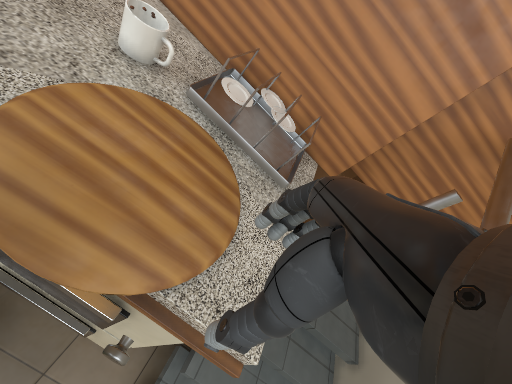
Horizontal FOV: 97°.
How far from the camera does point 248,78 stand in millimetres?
768

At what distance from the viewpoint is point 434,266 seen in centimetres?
4.8

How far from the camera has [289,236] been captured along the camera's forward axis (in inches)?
7.03

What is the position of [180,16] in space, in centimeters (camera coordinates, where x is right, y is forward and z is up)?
(-24.3, 73.0, 56.5)

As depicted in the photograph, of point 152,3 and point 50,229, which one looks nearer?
point 50,229

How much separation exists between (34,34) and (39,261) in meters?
0.415

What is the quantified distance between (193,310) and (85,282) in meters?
0.151

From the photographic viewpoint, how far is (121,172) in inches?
14.19

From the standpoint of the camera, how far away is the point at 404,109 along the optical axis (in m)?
0.664

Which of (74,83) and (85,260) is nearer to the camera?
(85,260)

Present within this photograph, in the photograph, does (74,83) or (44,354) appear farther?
(44,354)

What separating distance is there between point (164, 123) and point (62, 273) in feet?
1.027

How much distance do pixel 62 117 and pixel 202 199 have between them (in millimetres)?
249

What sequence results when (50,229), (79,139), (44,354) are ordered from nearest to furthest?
(50,229) < (79,139) < (44,354)

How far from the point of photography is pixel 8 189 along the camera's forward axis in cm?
27.1

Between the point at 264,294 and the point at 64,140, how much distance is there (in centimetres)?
39.3

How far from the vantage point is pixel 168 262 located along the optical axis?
0.343m

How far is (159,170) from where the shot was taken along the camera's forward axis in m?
0.404

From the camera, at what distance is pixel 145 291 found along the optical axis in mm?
313

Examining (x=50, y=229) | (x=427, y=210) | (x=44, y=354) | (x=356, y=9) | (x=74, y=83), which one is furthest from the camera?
(x=44, y=354)

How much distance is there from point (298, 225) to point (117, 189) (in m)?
0.296

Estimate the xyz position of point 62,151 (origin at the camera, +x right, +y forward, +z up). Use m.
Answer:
(-0.277, 0.325, 0.058)

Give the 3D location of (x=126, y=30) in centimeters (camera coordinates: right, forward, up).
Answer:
(-27.5, 48.1, 34.2)
